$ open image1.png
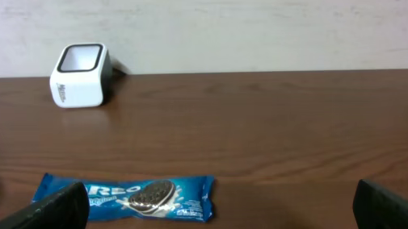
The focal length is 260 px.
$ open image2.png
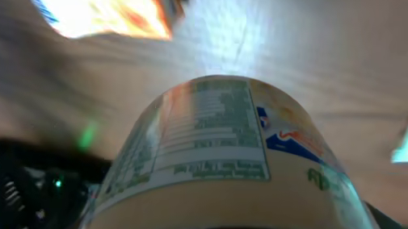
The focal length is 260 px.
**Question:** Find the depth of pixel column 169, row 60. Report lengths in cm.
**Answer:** 18.9

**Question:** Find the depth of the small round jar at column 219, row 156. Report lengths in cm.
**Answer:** 6.3

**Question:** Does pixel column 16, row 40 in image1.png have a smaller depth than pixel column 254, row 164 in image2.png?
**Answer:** No.

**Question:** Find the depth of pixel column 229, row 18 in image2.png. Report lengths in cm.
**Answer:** 15.2

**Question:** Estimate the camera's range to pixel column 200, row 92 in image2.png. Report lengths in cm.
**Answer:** 9.0

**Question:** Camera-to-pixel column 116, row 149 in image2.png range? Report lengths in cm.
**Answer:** 31.8

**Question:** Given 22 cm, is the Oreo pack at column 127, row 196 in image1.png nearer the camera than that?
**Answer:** No.

